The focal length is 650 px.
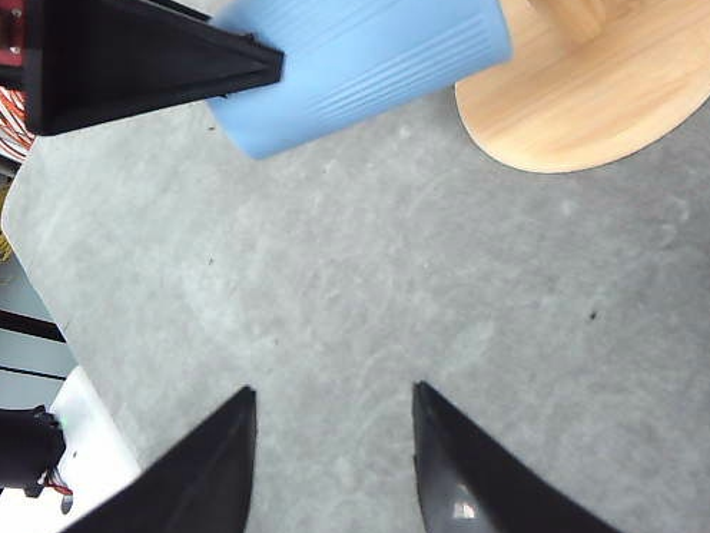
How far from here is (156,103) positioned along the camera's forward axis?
0.228 meters

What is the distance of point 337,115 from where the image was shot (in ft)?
0.809

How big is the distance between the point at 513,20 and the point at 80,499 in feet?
1.554

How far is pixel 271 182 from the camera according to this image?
481mm

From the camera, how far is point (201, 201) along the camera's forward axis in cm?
53.7

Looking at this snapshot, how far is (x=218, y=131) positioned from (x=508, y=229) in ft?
1.011

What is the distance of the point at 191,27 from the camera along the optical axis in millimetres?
216

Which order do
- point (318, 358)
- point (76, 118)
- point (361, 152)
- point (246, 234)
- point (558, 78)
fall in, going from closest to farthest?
point (76, 118) → point (558, 78) → point (318, 358) → point (361, 152) → point (246, 234)

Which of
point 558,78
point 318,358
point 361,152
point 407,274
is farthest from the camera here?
point 361,152

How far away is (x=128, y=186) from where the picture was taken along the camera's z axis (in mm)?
630

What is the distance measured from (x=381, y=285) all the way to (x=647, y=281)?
146mm

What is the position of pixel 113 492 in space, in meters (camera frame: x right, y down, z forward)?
(-0.183, 0.171, 0.493)

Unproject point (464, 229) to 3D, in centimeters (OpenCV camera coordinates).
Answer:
(6.0, -2.0, 35.4)

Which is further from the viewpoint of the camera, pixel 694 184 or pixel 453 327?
pixel 453 327

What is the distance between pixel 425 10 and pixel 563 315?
0.528ft

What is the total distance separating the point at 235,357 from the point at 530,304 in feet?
0.710

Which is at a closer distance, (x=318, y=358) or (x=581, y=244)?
(x=581, y=244)

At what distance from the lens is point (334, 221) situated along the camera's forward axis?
16.68 inches

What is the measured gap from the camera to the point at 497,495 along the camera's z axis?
0.086m

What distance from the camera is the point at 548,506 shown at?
3.27 inches

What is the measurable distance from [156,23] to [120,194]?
1.490 ft

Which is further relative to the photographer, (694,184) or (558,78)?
(558,78)

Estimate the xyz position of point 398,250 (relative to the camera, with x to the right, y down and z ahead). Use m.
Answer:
(0.026, -0.010, 0.381)
